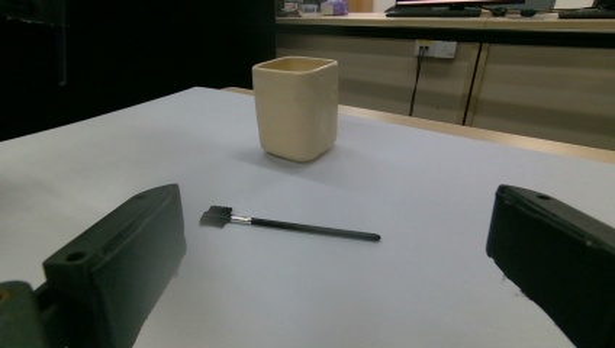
Estimate the real-world distance between pixel (383, 180) and pixel (518, 271). In millimeters, please. Answer: Approximately 274 millimeters.
Estimate the real-world distance between pixel (489, 280) and pixel (485, 48). In millimeters, please. Answer: Approximately 1388 millimeters.
Estimate the real-world distance between pixel (219, 303) and pixel (464, 115). In millimeters, please. Answer: Approximately 1523 millimeters.
Pixel (383, 180) is how far from the camera in millimeters? Answer: Approximately 349 millimeters.
is pixel (518, 271) nearer to camera compared to pixel (464, 115)
Reply YES or NO. Answer: YES.
